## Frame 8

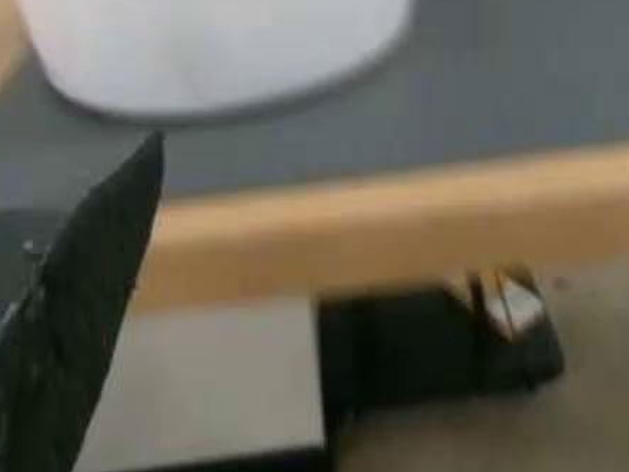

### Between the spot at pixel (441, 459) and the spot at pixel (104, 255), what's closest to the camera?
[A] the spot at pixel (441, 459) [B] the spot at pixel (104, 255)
B

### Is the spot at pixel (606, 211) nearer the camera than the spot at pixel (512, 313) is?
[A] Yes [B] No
A

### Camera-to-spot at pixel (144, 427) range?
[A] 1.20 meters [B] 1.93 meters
A

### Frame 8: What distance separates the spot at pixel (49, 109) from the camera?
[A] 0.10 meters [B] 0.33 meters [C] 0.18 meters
B

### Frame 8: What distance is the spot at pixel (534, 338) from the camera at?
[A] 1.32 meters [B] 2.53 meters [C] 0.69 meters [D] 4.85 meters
A

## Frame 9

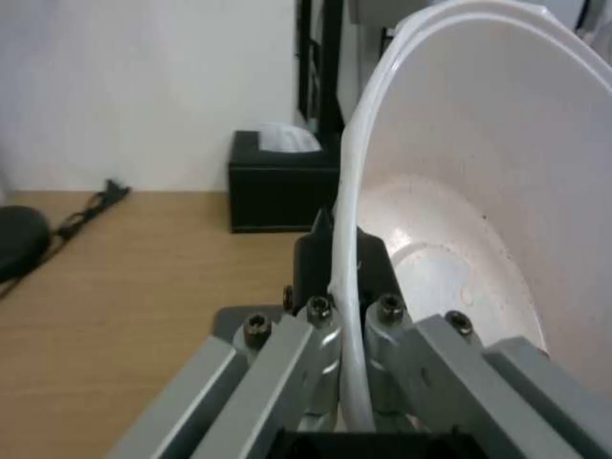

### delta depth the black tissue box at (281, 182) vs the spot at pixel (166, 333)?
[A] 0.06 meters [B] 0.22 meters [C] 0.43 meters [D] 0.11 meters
D

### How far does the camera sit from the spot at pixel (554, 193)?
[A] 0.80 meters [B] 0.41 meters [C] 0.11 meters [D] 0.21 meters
D

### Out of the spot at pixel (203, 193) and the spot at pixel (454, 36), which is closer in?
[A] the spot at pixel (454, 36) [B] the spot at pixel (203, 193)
A

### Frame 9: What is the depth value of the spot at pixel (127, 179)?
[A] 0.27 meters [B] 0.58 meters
B

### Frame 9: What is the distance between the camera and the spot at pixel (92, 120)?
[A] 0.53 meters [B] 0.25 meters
A

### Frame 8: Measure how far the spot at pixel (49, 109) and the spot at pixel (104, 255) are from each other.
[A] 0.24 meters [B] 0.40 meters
A

